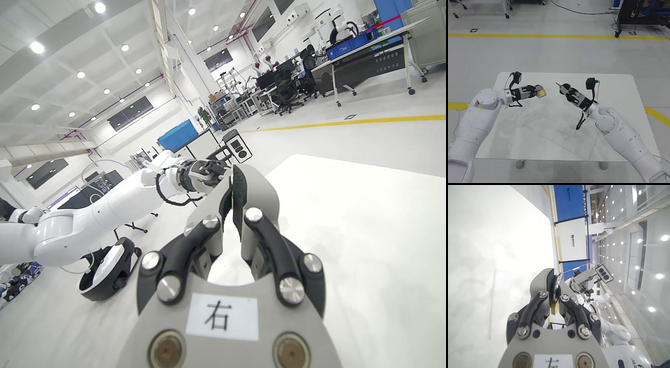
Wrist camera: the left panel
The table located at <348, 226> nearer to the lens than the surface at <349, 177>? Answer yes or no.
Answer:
yes
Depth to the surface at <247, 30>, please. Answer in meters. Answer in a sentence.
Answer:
From the viewpoint of this photo, the surface at <247, 30> is 6.869 meters away.
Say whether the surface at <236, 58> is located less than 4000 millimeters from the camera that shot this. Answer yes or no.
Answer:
no
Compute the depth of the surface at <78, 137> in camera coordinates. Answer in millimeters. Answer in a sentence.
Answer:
The distance from the camera to the surface at <78, 137> is 6279 millimeters.
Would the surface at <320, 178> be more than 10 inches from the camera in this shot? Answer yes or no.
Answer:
yes
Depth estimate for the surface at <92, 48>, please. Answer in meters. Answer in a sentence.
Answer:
The depth of the surface at <92, 48> is 3.593 meters.
